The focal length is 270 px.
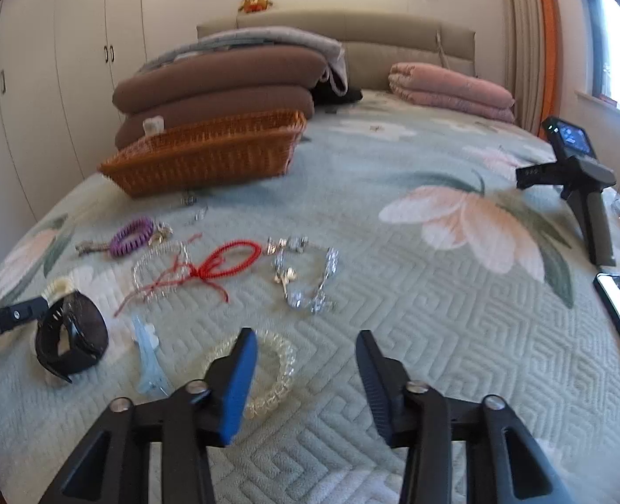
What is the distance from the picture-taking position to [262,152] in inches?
11.40

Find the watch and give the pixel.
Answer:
[72, 337]

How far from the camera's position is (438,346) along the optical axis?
0.137 meters

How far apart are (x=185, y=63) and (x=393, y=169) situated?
0.651 m

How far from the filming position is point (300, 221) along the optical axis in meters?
0.244

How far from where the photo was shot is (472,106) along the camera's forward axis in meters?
1.011

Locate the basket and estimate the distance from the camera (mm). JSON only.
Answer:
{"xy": [206, 158], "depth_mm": 284}

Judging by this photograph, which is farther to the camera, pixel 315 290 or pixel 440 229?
pixel 440 229

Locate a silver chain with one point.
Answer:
(308, 277)

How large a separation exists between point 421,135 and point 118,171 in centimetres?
57.4

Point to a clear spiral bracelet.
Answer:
[272, 370]

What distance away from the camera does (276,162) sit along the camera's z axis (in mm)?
306

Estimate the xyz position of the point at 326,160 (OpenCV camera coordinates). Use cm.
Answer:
(2.4, -13.1, 37.2)

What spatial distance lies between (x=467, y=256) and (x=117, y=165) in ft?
1.285

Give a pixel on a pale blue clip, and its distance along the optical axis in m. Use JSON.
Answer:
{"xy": [149, 361], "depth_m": 0.130}

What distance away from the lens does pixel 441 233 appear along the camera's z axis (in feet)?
0.728

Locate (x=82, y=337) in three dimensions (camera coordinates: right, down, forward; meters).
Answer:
(-0.142, 0.051, 0.117)

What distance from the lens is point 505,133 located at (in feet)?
2.426

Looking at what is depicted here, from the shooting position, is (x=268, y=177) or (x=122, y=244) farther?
(x=268, y=177)

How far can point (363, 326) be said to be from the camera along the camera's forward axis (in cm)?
15.1

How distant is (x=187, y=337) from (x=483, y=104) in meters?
1.506

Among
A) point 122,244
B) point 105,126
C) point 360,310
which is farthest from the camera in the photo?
point 105,126
